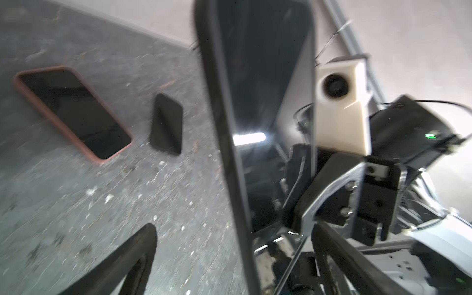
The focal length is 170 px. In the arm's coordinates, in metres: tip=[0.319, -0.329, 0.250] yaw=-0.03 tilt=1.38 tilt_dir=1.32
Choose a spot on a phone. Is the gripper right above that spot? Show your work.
Phone: pixel (54, 88)
Going straight down, the gripper lands at: (88, 282)
Offset right in the picture ~ -0.166 m
Offset up in the picture ~ 0.198 m
Picture right, in the arm's axes = (cos(yaw), sin(yaw)) = (cos(-0.03), sin(-0.03)) = (1.000, -0.030)
Picture up, in the arm's axes = (-sin(yaw), cos(yaw)) = (0.030, 1.000)
Move = offset right * picture right + offset up * picture up = -0.166 * (1.000, -0.030) + 0.198 * (0.030, 1.000) = (-0.160, 0.203) m
Goal = tip + move = (0.319, -0.329) + (-0.160, 0.203) = (0.159, -0.126) m
Distance to move = sqrt((-0.160)**2 + 0.203**2) = 0.258 m
Lined up (within 0.02 m)? 0.258 >= 0.02, so no
